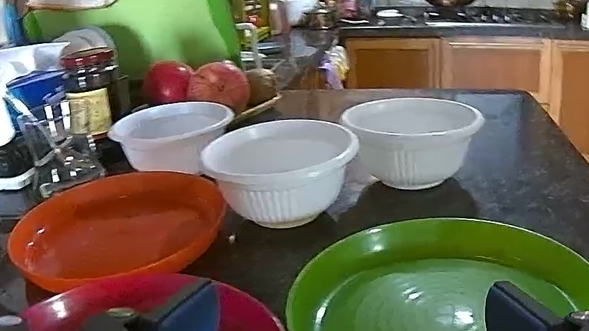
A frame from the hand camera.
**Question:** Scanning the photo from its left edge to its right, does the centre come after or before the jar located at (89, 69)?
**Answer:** After.

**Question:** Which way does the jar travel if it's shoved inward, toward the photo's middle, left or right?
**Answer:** Right.

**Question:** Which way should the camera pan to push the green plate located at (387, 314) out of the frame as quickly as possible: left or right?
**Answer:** Left.

